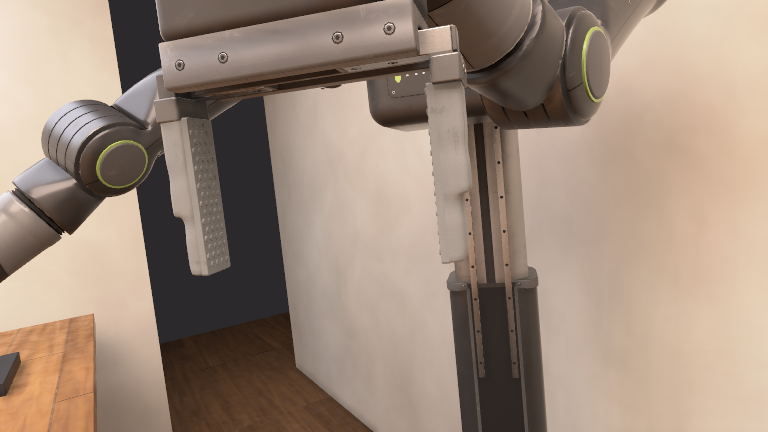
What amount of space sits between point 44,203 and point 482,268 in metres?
0.653

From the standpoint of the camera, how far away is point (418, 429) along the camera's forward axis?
5.840 ft

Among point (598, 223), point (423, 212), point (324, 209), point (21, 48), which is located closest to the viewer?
point (598, 223)

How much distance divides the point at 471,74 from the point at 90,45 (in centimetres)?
193.2

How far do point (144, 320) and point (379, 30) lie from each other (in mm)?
2041

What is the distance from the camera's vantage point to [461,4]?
284mm

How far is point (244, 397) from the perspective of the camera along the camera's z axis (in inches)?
101.36

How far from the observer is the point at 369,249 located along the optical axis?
6.289 feet

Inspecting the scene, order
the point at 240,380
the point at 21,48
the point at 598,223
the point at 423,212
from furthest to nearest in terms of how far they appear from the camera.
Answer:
1. the point at 240,380
2. the point at 21,48
3. the point at 423,212
4. the point at 598,223

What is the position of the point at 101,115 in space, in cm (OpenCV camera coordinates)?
(-31.1, -11.1, 52.9)

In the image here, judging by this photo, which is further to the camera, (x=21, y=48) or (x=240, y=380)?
(x=240, y=380)

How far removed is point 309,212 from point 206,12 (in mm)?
2226

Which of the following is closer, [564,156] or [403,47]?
[403,47]

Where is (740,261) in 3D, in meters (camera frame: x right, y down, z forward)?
(0.597, 0.076, 0.806)

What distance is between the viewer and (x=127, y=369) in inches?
74.59

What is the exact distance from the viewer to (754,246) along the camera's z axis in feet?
2.577

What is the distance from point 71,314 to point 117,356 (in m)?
0.235

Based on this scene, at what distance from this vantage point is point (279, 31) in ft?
0.632

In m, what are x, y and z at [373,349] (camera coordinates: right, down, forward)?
(-0.044, 0.556, 2.005)

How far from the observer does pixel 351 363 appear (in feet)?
7.267

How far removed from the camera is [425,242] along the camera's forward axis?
1.580 meters

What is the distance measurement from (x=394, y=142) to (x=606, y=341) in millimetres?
922

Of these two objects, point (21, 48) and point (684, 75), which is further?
point (21, 48)
